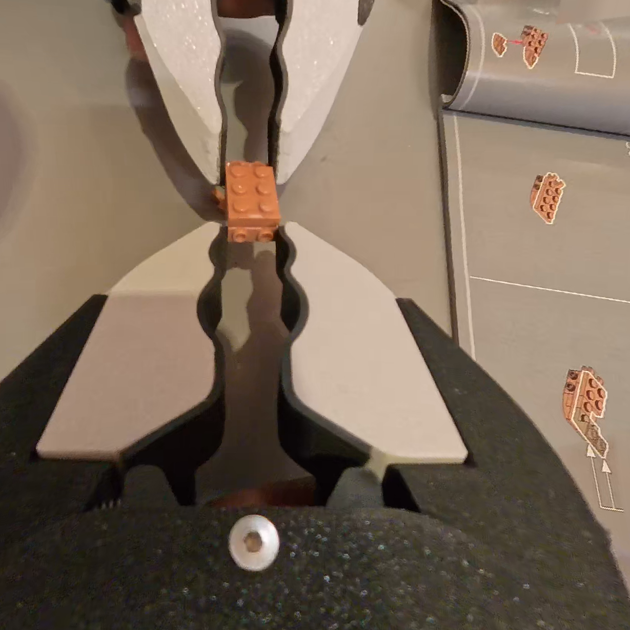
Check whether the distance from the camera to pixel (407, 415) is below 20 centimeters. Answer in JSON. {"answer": true}
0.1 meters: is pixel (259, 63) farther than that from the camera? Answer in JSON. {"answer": true}
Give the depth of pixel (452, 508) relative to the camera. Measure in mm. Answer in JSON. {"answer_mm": 65}
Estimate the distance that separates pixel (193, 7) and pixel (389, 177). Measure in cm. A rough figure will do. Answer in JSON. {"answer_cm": 12}
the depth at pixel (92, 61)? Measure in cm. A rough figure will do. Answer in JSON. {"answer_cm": 18}
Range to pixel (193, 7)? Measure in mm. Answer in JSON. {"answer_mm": 106}
